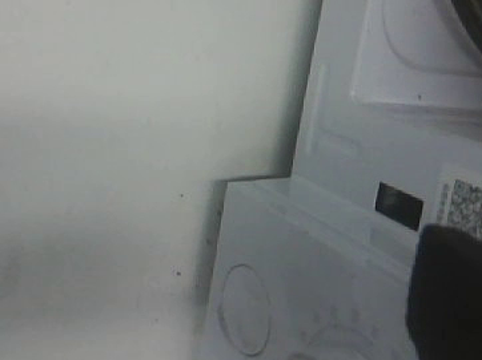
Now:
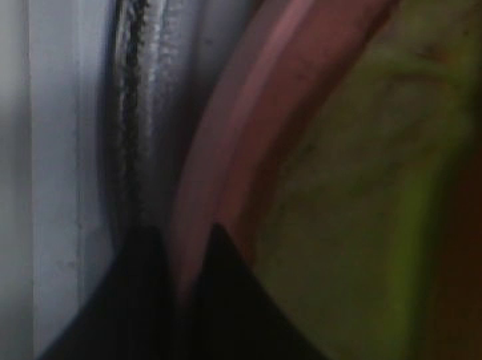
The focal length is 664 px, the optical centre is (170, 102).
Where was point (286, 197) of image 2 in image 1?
out of view
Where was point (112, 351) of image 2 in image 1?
on the gripper
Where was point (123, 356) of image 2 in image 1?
on the gripper
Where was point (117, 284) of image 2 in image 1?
on the gripper
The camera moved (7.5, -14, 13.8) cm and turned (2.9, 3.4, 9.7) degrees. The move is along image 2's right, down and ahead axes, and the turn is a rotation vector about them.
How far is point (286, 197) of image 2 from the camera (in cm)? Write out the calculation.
In image 1: out of view, so can't triangulate
Estimated depth ≈ 12.2 cm
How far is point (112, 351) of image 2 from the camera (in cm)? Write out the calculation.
In image 1: it moves with the camera, so can't triangulate
Estimated depth ≈ 7.7 cm
